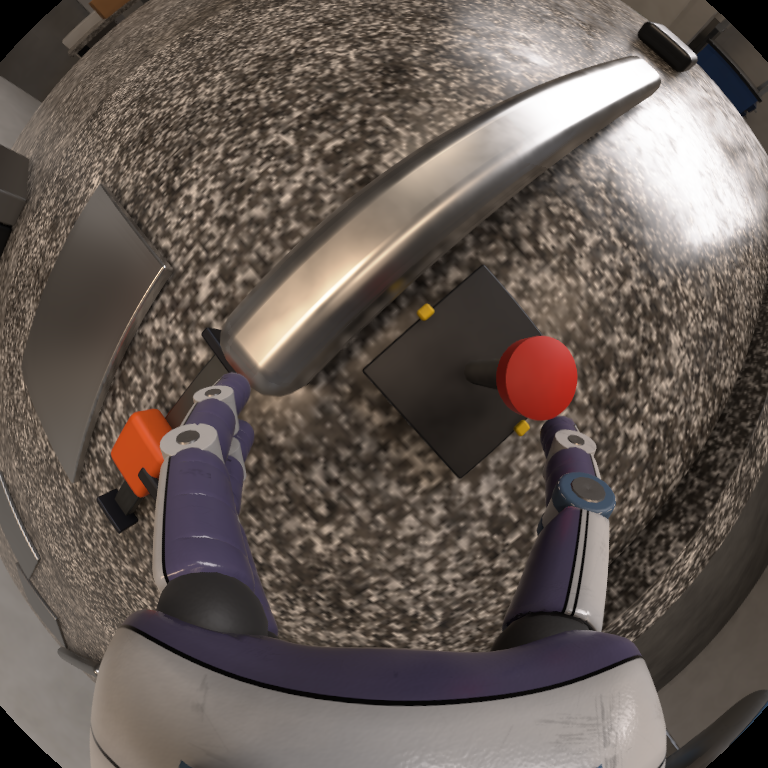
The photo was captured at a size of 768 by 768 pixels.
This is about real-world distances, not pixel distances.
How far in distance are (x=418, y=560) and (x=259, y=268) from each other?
26.0cm

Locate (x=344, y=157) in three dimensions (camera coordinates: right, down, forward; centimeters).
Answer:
(-3.2, -18.3, 19.5)

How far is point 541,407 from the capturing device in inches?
3.75

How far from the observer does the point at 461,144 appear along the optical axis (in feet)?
0.44

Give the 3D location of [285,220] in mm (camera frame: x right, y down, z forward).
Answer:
(-76, -126, 200)

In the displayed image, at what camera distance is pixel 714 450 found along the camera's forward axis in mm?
179

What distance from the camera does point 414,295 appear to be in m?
0.20

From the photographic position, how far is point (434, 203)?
0.456ft

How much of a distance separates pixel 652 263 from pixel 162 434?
0.45 m

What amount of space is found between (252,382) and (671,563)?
37.0 centimetres

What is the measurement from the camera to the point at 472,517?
8.25 inches

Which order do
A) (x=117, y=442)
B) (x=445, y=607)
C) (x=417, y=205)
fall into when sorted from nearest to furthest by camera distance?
(x=417, y=205), (x=117, y=442), (x=445, y=607)

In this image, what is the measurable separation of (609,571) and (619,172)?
40.4 centimetres

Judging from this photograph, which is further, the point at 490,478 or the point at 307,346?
the point at 490,478

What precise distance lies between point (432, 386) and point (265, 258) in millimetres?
155

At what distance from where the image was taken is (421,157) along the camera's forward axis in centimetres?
13.8

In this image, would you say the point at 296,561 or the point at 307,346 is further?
the point at 296,561

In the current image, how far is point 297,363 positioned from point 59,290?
36.1 centimetres

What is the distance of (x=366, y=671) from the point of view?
2.3 cm

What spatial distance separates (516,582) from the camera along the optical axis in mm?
213

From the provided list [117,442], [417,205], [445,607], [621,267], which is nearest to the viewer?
[417,205]

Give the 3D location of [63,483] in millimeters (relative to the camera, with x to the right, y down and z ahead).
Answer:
(-442, 137, 229)

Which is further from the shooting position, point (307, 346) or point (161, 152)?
point (161, 152)
